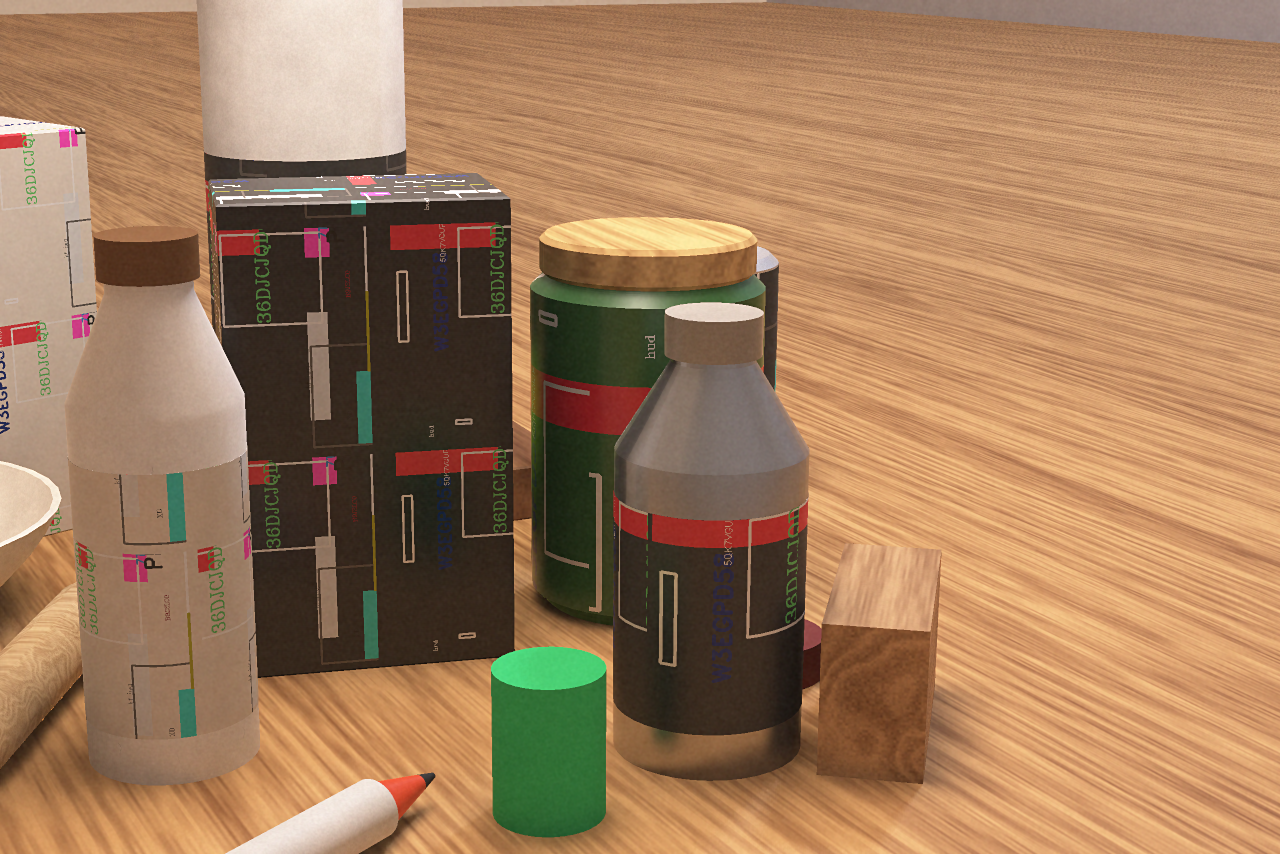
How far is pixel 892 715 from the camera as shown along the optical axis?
0.591 m

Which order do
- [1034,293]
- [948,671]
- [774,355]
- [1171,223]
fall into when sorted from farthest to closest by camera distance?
[1171,223] → [1034,293] → [774,355] → [948,671]

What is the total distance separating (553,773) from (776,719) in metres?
0.081

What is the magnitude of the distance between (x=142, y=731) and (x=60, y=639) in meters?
0.075

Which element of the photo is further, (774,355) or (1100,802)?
(774,355)

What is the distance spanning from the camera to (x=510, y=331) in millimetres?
663

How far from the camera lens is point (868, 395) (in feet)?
3.533

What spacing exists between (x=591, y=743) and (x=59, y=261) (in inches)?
14.57

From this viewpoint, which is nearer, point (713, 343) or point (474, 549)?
point (713, 343)

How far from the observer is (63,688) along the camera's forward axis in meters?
0.635

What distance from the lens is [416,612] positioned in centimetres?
68.0

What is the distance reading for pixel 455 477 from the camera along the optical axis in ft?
2.203

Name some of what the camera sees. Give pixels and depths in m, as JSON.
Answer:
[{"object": "box", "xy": [372, 414], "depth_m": 0.659}]

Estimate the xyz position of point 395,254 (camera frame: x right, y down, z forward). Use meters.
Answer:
(-0.081, -0.057, 0.647)

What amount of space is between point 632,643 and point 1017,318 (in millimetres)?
747

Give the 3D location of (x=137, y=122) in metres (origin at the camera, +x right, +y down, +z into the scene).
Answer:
(-0.628, -0.380, 2.432)

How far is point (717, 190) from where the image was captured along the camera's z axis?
1.873m

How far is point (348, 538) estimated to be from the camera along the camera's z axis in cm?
66.8
